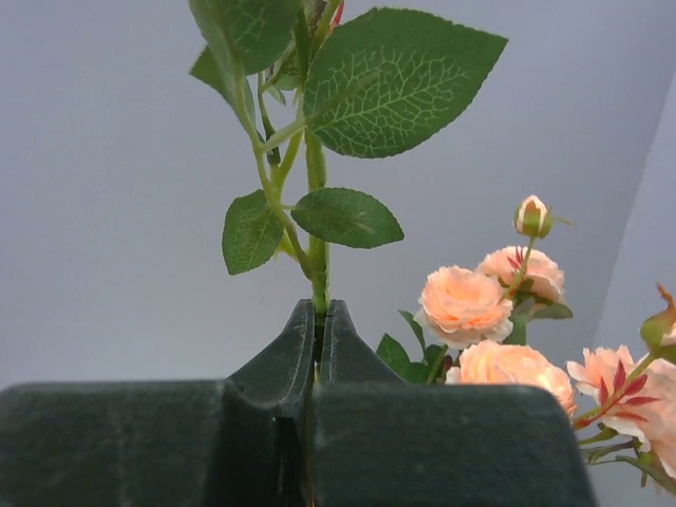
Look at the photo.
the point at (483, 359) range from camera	23 cm
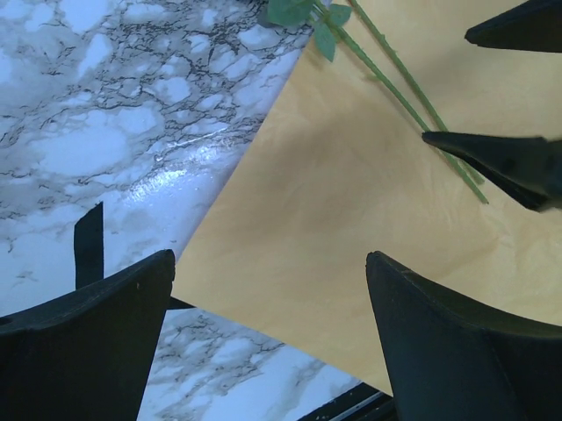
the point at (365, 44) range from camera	32 cm
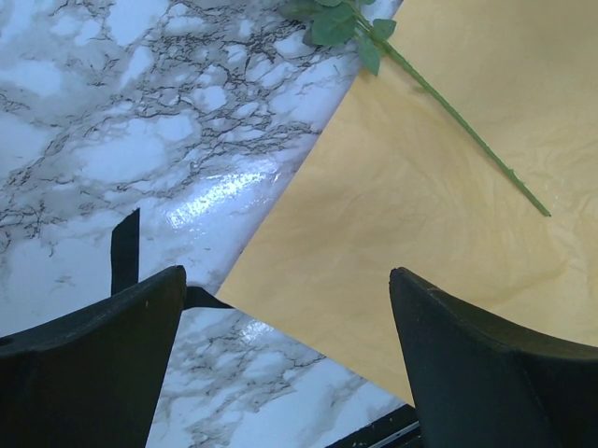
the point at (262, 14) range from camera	33 cm
